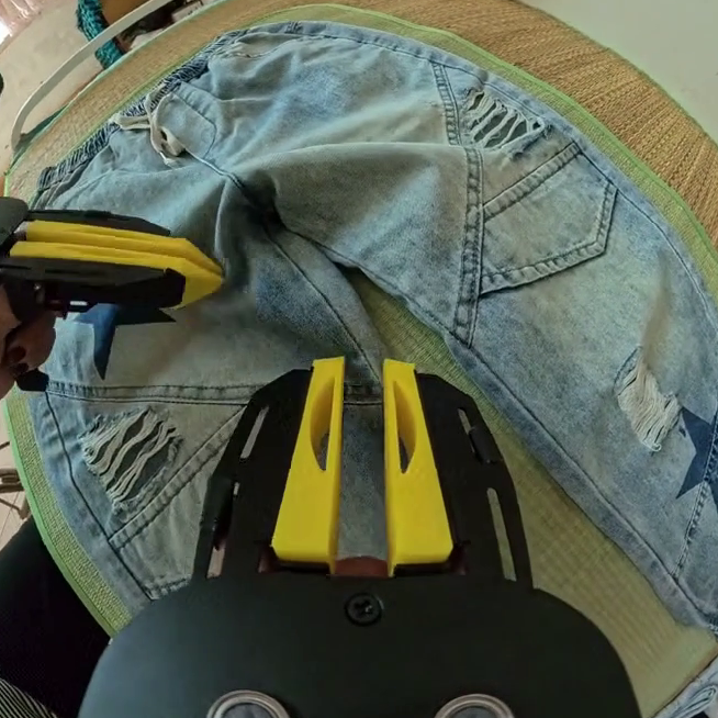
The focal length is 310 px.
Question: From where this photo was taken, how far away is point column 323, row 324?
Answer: In this image, the depth of point column 323, row 324 is roughly 196 mm.

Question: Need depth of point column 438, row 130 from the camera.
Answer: The camera is separated from point column 438, row 130 by 221 mm.

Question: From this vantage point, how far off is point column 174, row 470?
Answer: The depth at point column 174, row 470 is 187 mm.

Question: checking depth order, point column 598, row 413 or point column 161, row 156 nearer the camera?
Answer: Weighing point column 598, row 413 against point column 161, row 156 for camera distance, the nearer is point column 598, row 413.

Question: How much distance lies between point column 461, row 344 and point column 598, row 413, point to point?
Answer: The vector from point column 461, row 344 to point column 598, row 413 has a length of 112 mm.

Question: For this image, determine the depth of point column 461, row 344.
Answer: The estimated depth of point column 461, row 344 from the camera is 188 mm.

